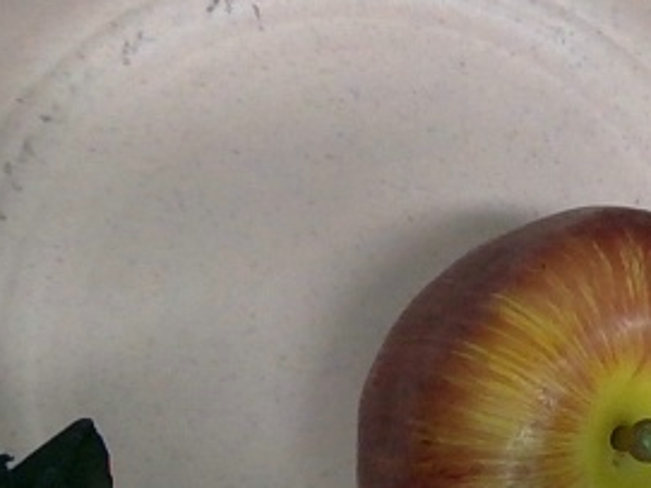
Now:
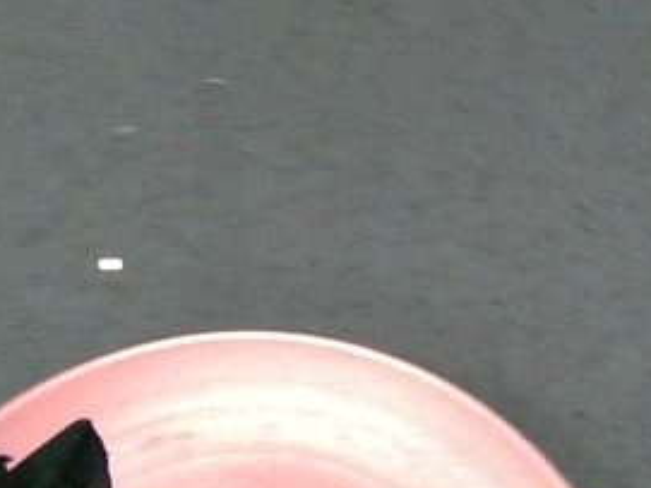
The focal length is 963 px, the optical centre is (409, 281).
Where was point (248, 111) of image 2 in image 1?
out of view
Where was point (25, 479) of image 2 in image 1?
on the gripper
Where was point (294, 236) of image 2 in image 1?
out of view
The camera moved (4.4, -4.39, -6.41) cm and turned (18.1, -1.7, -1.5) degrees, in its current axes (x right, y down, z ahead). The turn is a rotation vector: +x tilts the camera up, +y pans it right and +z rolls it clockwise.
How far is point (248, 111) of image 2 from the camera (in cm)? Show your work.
Same point in image 1: out of view, so can't triangulate
Depth by eye: about 39.5 cm
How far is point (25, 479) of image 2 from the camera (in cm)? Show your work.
Same point in image 1: it moves with the camera, so can't triangulate
Depth by eye: about 8.8 cm
